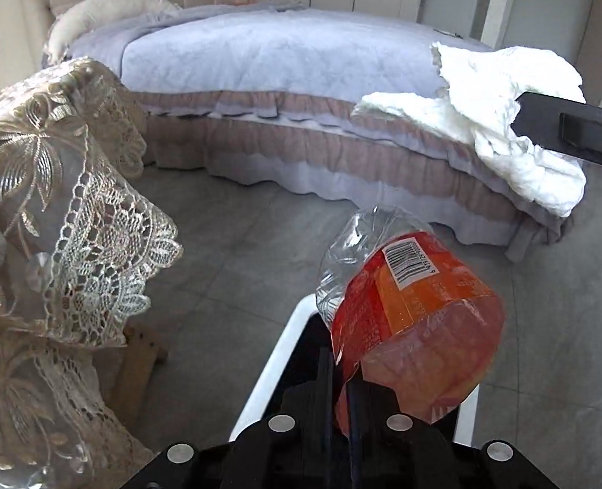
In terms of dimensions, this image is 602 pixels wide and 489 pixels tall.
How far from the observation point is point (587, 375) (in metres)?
0.514

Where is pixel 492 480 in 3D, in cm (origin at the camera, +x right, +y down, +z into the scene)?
(3.9, 4.9, 4.5)

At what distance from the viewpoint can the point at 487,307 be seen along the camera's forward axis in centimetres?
8.5

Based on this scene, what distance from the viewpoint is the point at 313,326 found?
33.0 cm

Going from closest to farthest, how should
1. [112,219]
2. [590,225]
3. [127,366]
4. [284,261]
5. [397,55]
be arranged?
1. [112,219]
2. [127,366]
3. [397,55]
4. [284,261]
5. [590,225]

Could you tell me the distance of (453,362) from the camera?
0.092 metres

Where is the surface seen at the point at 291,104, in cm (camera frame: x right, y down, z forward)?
(-3.1, -35.3, 76.6)

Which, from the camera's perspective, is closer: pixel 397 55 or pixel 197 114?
pixel 397 55

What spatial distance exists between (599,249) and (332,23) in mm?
1267

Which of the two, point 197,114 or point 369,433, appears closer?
point 369,433

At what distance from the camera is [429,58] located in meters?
0.579

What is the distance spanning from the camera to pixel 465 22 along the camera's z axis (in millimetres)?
2703

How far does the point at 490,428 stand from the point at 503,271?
45.5 cm

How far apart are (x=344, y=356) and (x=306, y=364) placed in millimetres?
214

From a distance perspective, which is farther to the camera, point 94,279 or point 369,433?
point 94,279

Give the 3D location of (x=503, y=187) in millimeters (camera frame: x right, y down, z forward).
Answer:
(469, -149, 649)

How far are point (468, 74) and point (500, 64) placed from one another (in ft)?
0.041

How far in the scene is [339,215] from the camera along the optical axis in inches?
35.62

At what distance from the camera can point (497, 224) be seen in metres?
0.732

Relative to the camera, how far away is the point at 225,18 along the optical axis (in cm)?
96.6

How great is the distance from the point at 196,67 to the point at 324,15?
2.316ft

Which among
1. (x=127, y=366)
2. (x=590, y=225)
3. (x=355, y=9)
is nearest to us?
(x=127, y=366)

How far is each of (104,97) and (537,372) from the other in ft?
2.834
